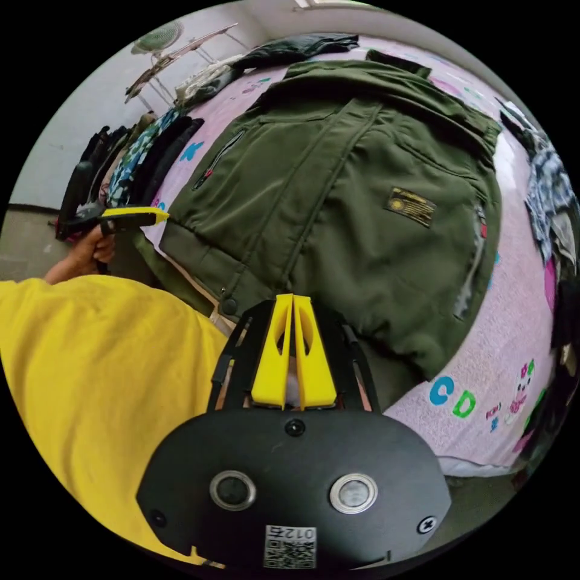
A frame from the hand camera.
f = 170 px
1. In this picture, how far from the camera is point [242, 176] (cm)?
20.5cm.
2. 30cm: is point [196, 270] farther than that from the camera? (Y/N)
N.
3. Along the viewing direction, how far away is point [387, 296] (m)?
0.143m.
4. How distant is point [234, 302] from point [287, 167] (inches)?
7.2in.
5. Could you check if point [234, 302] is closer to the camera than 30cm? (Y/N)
Y.
